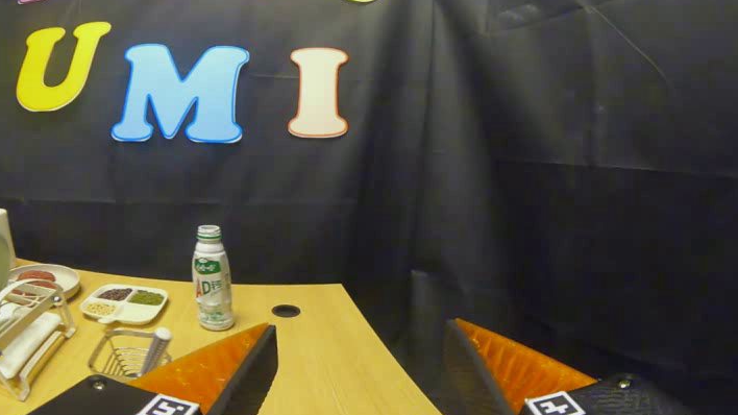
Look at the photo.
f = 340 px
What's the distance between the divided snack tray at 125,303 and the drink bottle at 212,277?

8.6 inches

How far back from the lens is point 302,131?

34.9 inches

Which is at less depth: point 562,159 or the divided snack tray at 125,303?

the divided snack tray at 125,303

